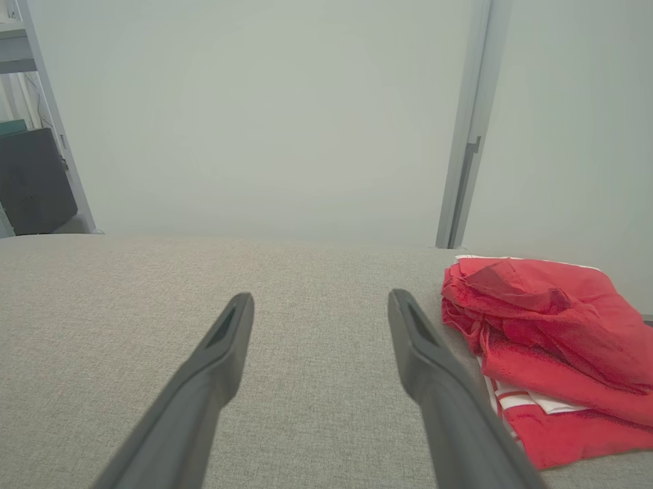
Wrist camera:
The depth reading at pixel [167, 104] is 31.9 inches.
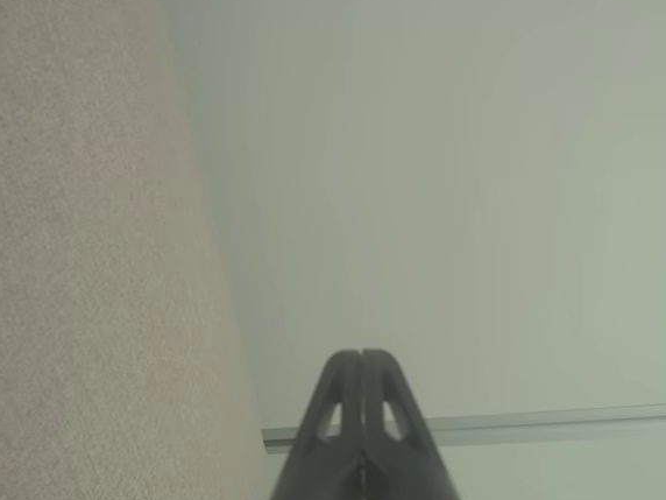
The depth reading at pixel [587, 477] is 36.6 inches.
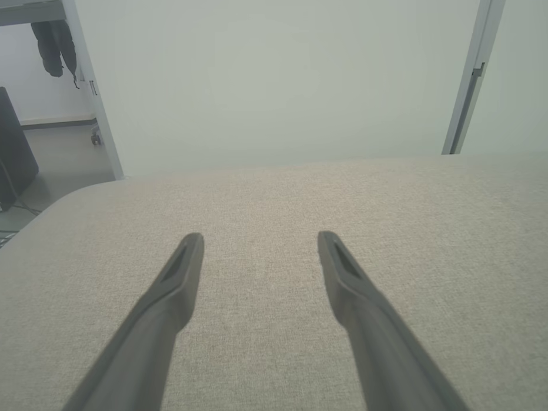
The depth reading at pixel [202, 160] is 33.9 inches.
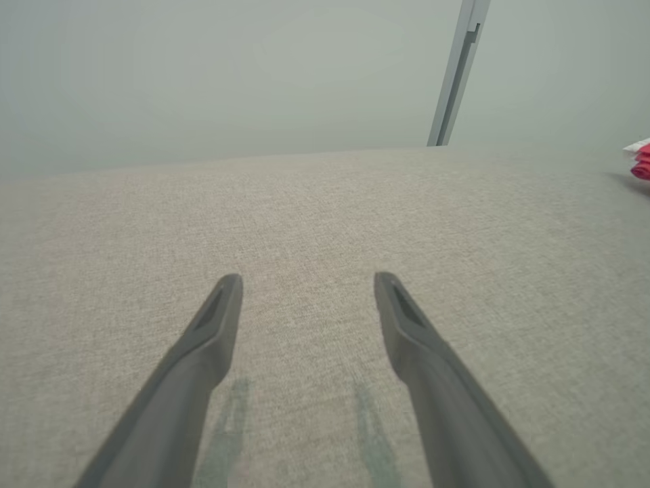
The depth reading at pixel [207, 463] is 4.1 inches.
